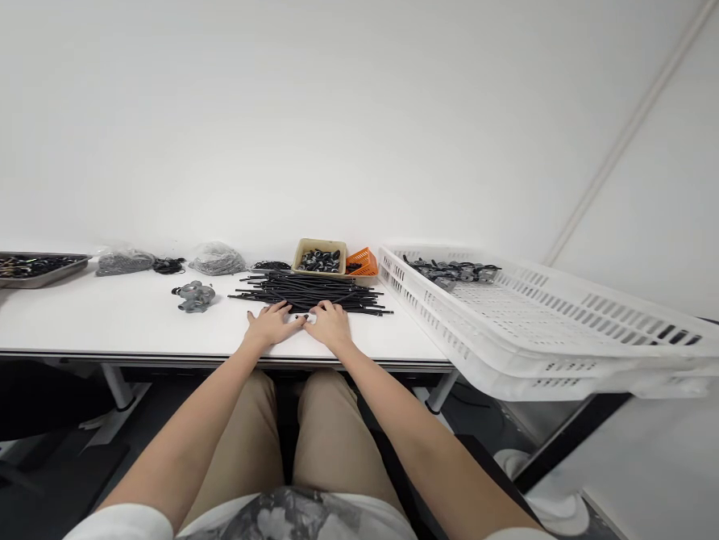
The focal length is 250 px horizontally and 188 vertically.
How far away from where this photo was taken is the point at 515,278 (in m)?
0.922

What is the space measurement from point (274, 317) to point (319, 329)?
9.3 cm

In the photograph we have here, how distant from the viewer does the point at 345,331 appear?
0.500 m

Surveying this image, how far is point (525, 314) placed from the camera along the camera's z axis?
0.779m

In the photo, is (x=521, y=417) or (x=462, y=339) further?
(x=521, y=417)

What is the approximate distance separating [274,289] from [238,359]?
0.298 m

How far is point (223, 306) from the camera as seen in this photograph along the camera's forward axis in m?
0.564

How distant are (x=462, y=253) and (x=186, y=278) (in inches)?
36.39

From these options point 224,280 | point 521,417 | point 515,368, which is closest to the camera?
point 515,368

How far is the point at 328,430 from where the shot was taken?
0.533 meters

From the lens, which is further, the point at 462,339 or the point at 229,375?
the point at 462,339

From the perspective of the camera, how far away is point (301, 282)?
672 mm

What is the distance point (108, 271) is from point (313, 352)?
2.259ft

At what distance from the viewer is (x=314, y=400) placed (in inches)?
23.98

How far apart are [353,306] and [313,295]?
108mm

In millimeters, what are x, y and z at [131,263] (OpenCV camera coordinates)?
(-680, -22, 649)

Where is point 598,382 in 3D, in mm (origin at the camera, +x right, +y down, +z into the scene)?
(349, 220, 467)

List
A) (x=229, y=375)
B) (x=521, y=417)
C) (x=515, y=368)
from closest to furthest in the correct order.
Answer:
(x=229, y=375) < (x=515, y=368) < (x=521, y=417)

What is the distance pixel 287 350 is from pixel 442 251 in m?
0.719

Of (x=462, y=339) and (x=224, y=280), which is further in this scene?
(x=224, y=280)

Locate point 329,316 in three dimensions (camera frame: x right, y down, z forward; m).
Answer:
(-0.063, 0.122, 0.511)

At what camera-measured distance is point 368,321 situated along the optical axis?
0.626 m

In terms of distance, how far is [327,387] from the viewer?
63.8 cm
